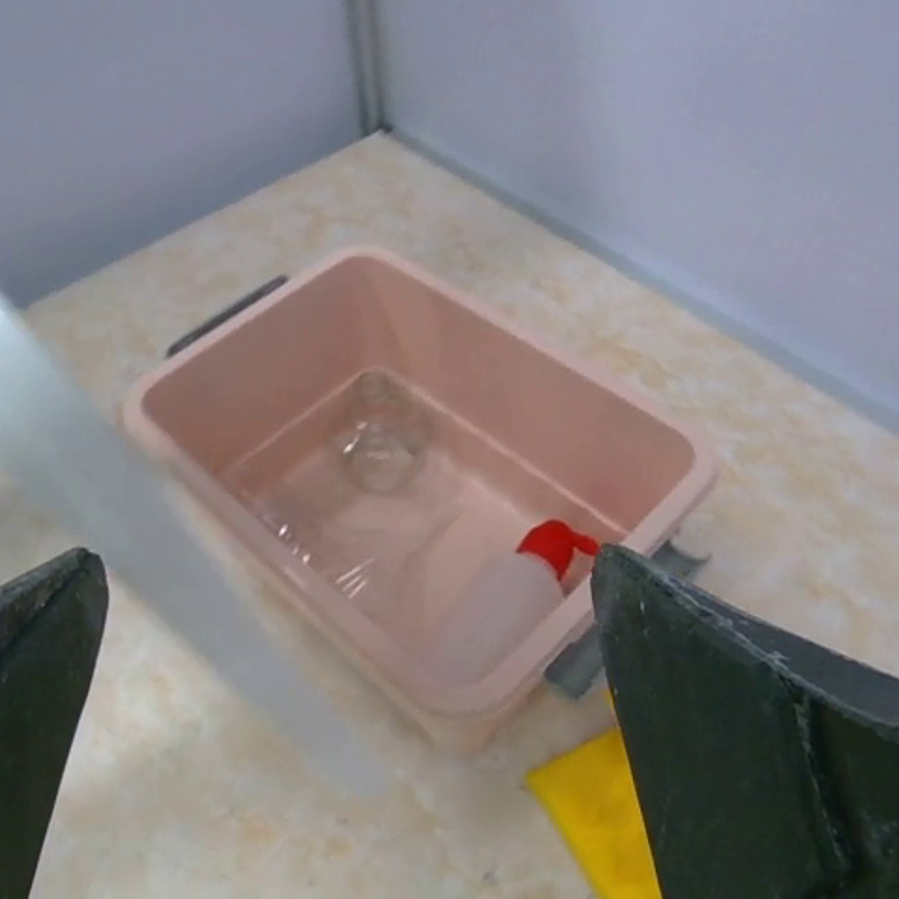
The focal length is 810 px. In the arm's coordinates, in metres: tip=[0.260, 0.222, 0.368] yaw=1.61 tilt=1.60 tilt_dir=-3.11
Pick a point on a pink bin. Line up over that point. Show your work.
Pink bin: at (648, 448)
Going straight down, the gripper lands: below the image
Error right in the image ≈ 0.147 m
Error up in the image ≈ 0.219 m
Image right, in the arm's axes = (cos(yaw), sin(yaw)) = (cos(1.61), sin(1.61)) = (-0.039, 0.999)
Image up, in the arm's axes = (-sin(yaw), cos(yaw)) = (-0.999, -0.039)
Move = error right · image right + error up · image up = 0.147 · (-0.039, 0.999) + 0.219 · (-0.999, -0.039) = (-0.225, 0.138) m
Goal = tip + move = (0.260, 0.222) + (-0.225, 0.138) = (0.035, 0.360) m
Length of the move = √((-0.225)² + 0.138²) = 0.264 m
Lined up to begin with (within 0.02 m)? 0.264 ≥ 0.02, so no
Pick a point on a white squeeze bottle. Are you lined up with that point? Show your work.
White squeeze bottle: at (491, 617)
Going straight down, the gripper lands: below the image
Error right in the image ≈ 0.055 m
Error up in the image ≈ 0.156 m
Image right, in the arm's axes = (cos(yaw), sin(yaw)) = (cos(1.61), sin(1.61)) = (-0.039, 0.999)
Image up, in the arm's axes = (-sin(yaw), cos(yaw)) = (-0.999, -0.039)
Move = error right · image right + error up · image up = 0.055 · (-0.039, 0.999) + 0.156 · (-0.999, -0.039) = (-0.158, 0.049) m
Goal = tip + move = (0.260, 0.222) + (-0.158, 0.049) = (0.102, 0.271) m
Length of the move = √((-0.158)² + 0.049²) = 0.165 m
Lined up (within 0.02 m)? 0.165 ≥ 0.02, so no
